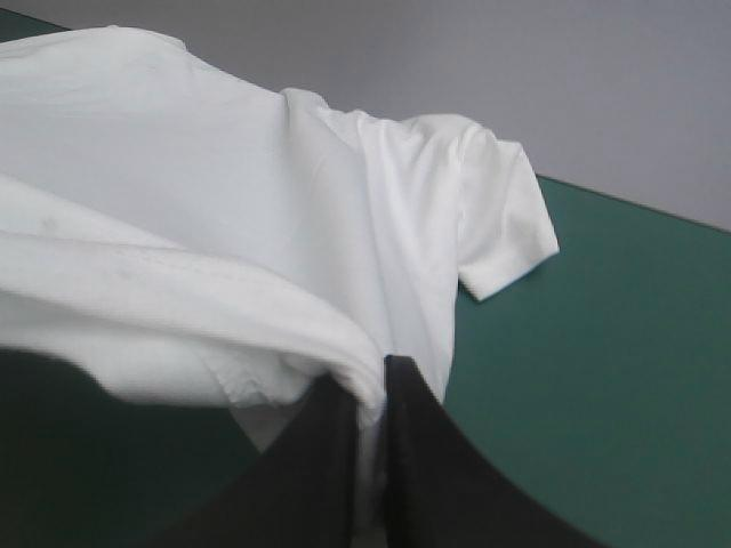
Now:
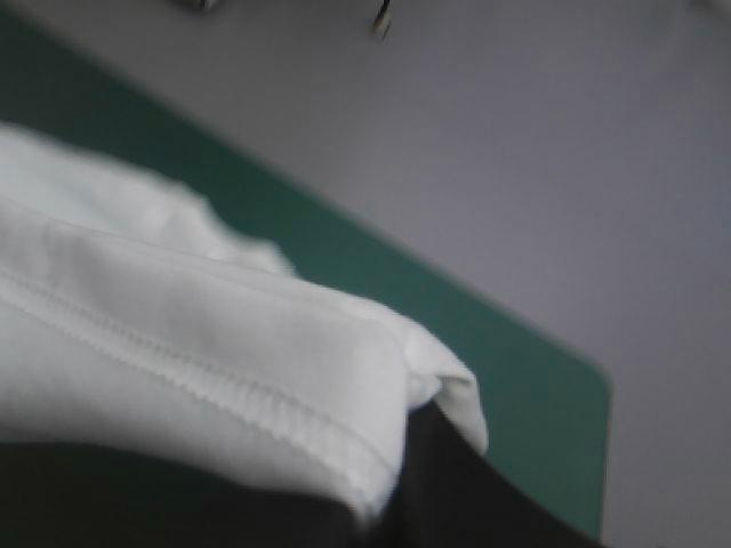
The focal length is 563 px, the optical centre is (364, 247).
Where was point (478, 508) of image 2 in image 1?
on the gripper
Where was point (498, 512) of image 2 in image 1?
on the gripper
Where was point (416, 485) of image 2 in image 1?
on the gripper
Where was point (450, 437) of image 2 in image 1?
on the gripper
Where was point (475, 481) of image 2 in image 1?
on the gripper
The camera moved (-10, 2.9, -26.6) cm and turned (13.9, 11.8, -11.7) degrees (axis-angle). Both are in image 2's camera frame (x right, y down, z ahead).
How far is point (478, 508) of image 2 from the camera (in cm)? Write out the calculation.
Match in image 1: it moves with the camera, so can't triangulate
Depth by eye ≈ 6.8 cm
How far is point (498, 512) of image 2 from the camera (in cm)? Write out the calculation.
Match in image 1: it moves with the camera, so can't triangulate
Depth by eye ≈ 6.9 cm
